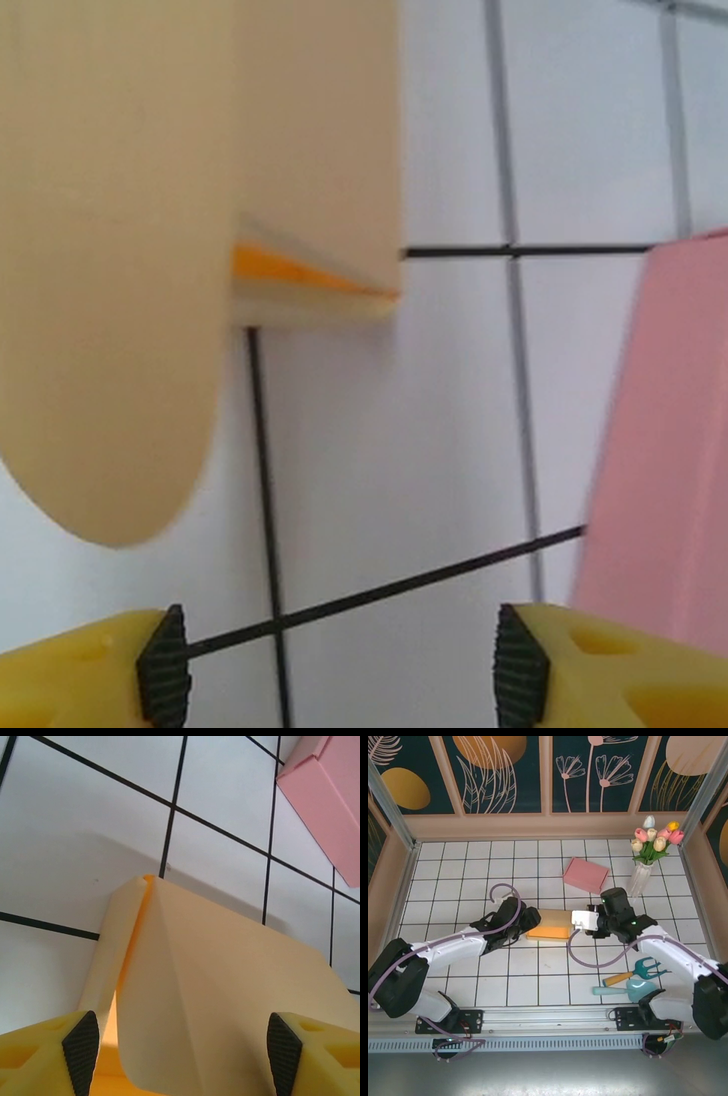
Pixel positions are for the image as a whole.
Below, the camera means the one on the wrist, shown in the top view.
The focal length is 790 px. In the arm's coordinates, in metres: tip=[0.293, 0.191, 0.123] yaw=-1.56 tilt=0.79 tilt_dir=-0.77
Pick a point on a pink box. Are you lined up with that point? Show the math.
Pink box: at (724, 451)
Going straight down, the gripper lands at: (65, 538)
Gap right in the image ≈ 0.198 m
Gap up in the image ≈ 0.014 m
Image right, in the arm's axes = (cos(yaw), sin(yaw)) = (cos(-1.56), sin(-1.56)) = (0.011, -1.000)
Image up, in the arm's axes = (-sin(yaw), cos(yaw)) = (1.000, 0.011)
Move = gap right × image right + gap up × image up = 0.198 × (0.011, -1.000) + 0.014 × (1.000, 0.011) = (0.016, -0.198) m
New position = tip + move = (0.293, 0.191) + (0.016, -0.198) = (0.309, -0.007) m
Distance to move = √(0.016² + (-0.198)²) = 0.199 m
Lined up (within 0.02 m)? 0.199 ≥ 0.02, so no
